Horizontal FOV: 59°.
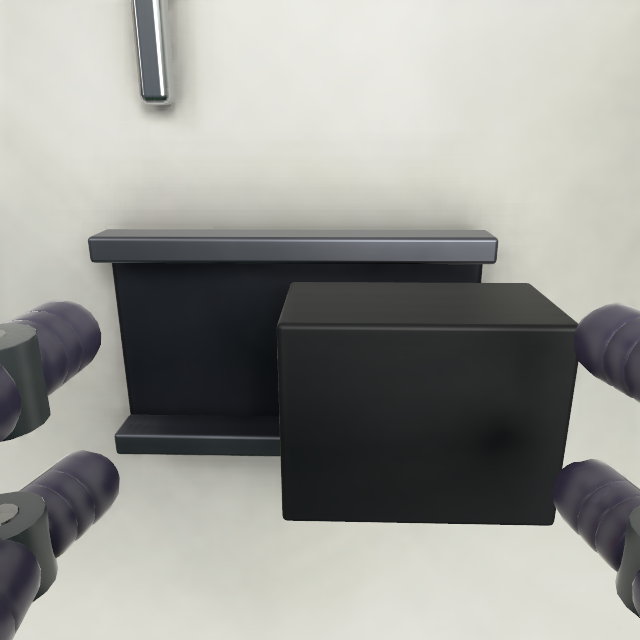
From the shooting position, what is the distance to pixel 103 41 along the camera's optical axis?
0.254m

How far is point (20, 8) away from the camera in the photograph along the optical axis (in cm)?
25.1

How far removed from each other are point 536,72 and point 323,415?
18.0 centimetres

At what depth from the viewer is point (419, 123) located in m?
0.260

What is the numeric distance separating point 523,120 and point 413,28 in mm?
64

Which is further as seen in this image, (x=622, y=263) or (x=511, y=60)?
(x=622, y=263)

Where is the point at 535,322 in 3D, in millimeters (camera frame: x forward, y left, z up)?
(187, -71, -1)

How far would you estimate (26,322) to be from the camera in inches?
4.99

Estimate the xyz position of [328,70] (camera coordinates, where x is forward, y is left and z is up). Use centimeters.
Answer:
(25.4, -0.4, 11.1)

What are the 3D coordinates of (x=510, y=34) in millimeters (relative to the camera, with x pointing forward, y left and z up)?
(247, -83, 124)

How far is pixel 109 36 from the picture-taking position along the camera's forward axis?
0.253 metres

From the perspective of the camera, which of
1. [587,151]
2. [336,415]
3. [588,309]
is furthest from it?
[588,309]

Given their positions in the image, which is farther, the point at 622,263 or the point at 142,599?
the point at 142,599

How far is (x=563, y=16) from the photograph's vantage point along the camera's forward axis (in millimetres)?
244

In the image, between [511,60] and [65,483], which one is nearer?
[65,483]

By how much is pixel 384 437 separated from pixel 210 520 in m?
0.178

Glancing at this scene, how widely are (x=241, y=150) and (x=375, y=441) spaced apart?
0.493 ft

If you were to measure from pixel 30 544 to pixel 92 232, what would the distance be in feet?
0.608

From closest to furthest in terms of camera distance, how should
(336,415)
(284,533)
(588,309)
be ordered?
(336,415) < (588,309) < (284,533)

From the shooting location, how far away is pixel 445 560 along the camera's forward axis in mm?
337

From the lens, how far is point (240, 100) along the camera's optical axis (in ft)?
0.851

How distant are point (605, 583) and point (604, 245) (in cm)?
20.5

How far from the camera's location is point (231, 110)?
0.856 feet
